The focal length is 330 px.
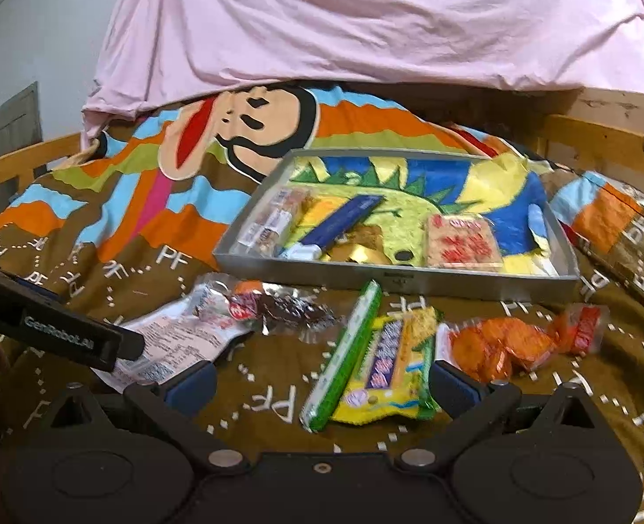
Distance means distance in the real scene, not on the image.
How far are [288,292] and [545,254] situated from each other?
263 millimetres

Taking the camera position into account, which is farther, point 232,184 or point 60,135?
point 60,135

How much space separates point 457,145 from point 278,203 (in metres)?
0.337

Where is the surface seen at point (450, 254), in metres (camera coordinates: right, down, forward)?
(0.116, -0.008, 0.282)

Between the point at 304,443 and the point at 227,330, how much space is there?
0.389ft

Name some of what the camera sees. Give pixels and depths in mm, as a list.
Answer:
- green stick (345, 355): 205 mm
- dark snack packet (284, 311): 251 mm
- white fish pouch (183, 332): 239 mm
- pink sheet (363, 33): 532 mm
- yellow bar (389, 368): 190 mm
- rice cracker (461, 241): 297 mm

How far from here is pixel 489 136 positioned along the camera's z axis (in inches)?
20.60

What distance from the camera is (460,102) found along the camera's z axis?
0.705 m

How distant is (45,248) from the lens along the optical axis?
0.330 m

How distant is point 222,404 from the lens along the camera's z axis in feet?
0.593

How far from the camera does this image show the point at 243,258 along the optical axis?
12.10 inches

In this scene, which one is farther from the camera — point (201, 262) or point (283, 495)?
point (201, 262)

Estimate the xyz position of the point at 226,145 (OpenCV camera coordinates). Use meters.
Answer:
(-0.153, -0.190, 0.491)

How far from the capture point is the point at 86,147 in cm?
66.1

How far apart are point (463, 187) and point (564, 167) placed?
0.578 feet

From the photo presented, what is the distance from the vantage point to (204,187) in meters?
0.407

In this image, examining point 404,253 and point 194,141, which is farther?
point 194,141

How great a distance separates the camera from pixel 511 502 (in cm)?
3.6
